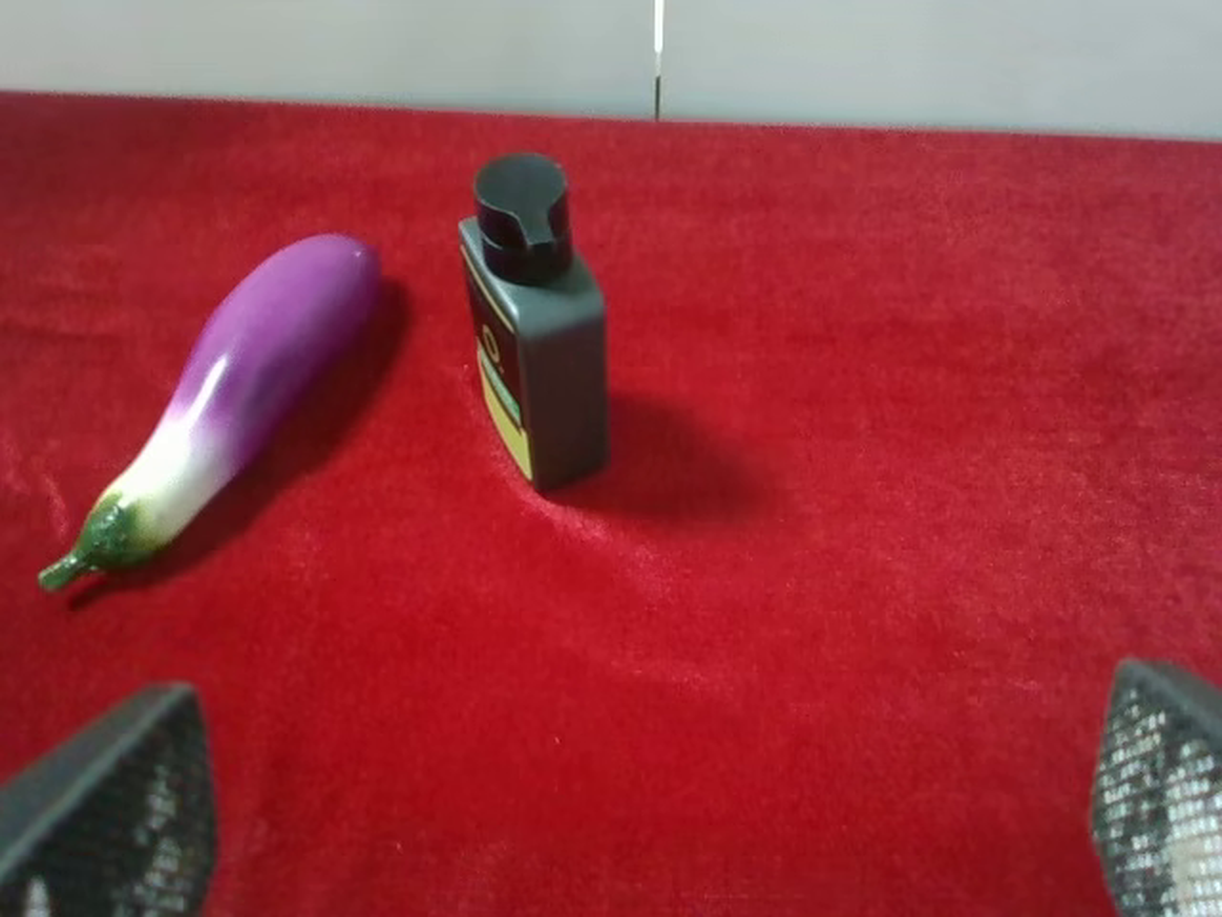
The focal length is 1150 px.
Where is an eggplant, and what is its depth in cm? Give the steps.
Position in the image: (220, 392)
Opposite edges: (69, 584), (353, 242)
Apparent size = √((353 - 69)² + (584 - 242)²) = 445 px
Actual size ≈ 17.8 cm
Distance = focal length · actual size / apparent size = 1150 · 17.8 / 445 = 46.0 cm
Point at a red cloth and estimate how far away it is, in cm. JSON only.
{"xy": [860, 633], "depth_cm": 41.5}
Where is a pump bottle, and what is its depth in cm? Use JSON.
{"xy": [539, 352], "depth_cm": 38.6}
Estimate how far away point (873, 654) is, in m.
0.410
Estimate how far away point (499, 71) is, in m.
0.613
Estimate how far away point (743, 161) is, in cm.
58.3
